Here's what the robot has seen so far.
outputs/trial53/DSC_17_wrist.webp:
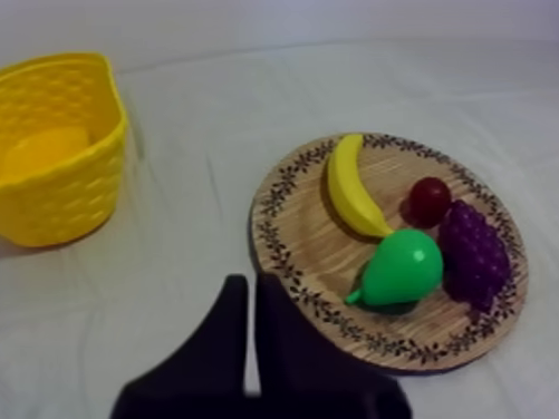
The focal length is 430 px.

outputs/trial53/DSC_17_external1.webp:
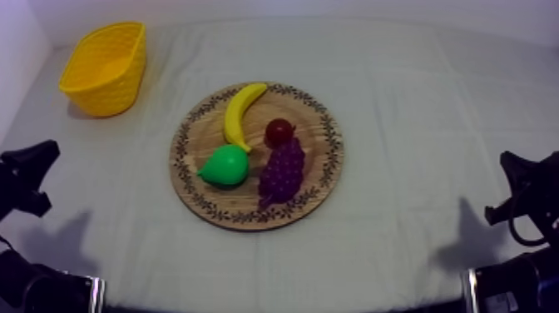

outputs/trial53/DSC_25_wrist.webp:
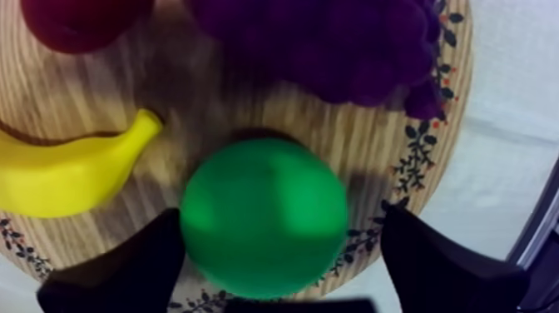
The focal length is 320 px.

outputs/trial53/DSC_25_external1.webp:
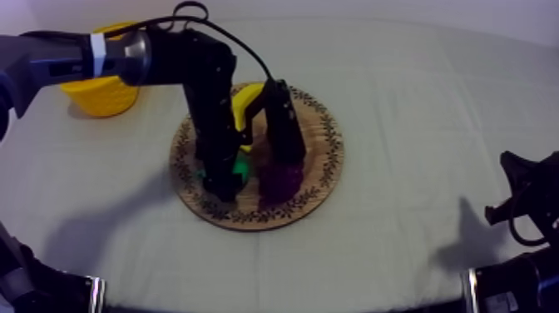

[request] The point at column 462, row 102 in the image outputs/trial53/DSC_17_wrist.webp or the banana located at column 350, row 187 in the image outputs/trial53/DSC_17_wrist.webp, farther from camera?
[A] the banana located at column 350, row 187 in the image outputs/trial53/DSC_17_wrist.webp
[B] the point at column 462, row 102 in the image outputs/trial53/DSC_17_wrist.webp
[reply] B
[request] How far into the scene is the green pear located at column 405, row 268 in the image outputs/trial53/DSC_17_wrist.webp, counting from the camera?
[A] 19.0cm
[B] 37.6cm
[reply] B
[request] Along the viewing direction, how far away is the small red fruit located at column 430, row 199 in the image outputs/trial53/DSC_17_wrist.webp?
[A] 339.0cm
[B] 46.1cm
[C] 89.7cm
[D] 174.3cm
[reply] B
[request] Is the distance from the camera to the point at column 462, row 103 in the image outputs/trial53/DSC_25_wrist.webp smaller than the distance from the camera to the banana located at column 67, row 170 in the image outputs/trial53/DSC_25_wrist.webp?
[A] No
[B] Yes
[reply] A
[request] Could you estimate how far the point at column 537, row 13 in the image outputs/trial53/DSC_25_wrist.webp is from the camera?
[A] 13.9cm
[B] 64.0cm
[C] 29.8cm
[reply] A
